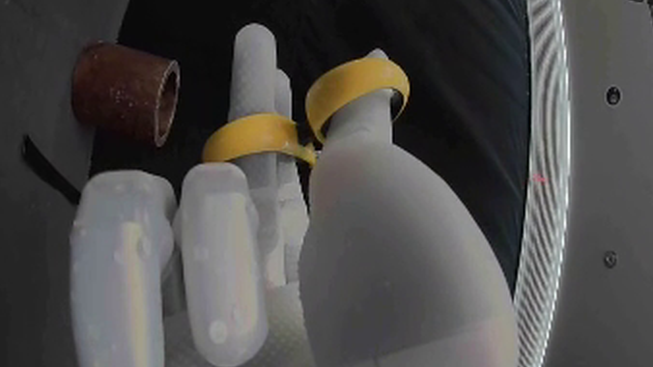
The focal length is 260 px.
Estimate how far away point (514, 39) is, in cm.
117.9
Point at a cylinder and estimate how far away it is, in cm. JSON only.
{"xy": [114, 89], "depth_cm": 21.7}
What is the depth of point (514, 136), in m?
1.16
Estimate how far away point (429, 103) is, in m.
0.91
